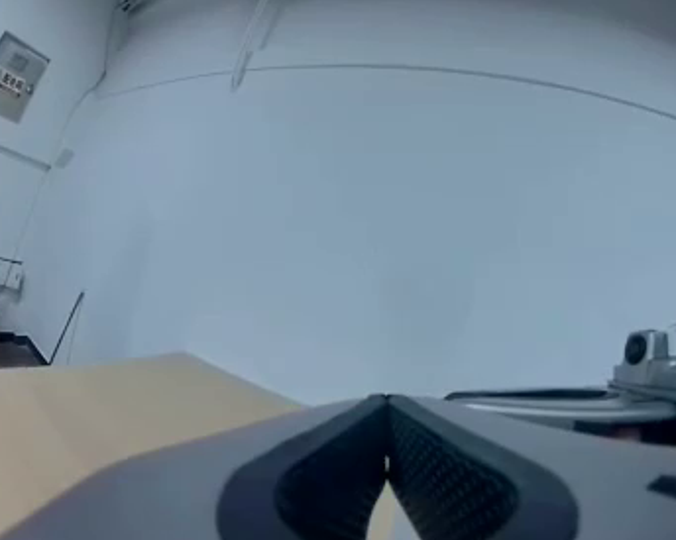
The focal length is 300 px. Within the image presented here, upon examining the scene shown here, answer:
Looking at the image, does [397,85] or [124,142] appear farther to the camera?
[124,142]

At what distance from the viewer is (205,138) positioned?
1.384m

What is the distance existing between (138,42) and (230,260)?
7.372ft

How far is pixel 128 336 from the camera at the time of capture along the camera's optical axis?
1415 millimetres

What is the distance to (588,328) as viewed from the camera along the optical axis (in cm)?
79.1

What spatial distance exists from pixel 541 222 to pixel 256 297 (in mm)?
1107

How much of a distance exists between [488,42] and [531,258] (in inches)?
39.36

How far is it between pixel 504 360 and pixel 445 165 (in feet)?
2.376

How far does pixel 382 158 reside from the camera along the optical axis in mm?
1078

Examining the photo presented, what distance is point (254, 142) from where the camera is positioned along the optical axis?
50.26 inches

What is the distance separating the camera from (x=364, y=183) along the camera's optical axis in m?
1.090

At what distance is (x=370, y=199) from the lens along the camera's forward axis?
3.530ft

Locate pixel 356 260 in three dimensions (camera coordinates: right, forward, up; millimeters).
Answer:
(67, 1070, 35)

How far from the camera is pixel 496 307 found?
35.55 inches

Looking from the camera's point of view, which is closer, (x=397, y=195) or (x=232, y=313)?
(x=397, y=195)

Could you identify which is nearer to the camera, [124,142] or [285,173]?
[285,173]

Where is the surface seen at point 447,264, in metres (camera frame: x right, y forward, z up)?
(0.372, 0.968, 0.017)

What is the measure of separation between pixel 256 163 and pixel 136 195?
0.819 m

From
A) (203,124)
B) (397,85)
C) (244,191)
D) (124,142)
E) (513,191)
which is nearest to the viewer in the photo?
(513,191)

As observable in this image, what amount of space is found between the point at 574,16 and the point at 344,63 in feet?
3.939

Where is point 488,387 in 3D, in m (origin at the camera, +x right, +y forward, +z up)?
(0.491, 0.885, -0.406)

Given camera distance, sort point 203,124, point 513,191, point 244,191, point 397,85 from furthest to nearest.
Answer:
point 203,124 → point 244,191 → point 397,85 → point 513,191

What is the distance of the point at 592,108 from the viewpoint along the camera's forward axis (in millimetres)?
826
